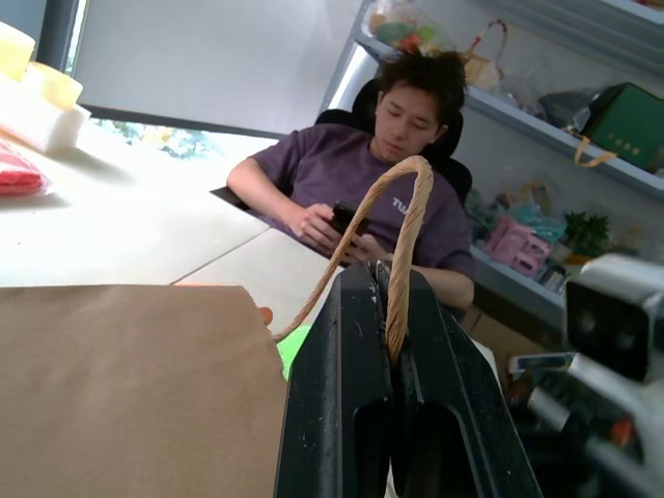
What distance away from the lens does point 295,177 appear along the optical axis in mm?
1044

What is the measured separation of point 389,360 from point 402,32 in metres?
1.511

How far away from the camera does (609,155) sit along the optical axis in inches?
49.47

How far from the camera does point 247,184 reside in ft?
3.290

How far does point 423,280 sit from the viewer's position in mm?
82

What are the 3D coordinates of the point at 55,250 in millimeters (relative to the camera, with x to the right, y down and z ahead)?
(-262, 1, 379)

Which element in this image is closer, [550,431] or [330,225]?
[550,431]

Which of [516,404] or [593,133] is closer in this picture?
[516,404]

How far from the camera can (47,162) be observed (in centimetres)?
50.6

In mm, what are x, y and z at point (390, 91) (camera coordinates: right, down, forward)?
(133, -365, 941)

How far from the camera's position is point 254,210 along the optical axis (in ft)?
3.273

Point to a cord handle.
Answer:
(408,237)

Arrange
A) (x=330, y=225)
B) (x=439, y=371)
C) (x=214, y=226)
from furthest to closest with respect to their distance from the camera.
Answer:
(x=330, y=225) → (x=214, y=226) → (x=439, y=371)

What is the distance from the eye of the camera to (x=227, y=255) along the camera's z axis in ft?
1.741

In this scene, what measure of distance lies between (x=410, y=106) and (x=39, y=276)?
79.9cm

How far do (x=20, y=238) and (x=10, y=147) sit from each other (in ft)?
0.608

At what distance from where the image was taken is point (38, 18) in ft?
2.520

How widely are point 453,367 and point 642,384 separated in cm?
15.9
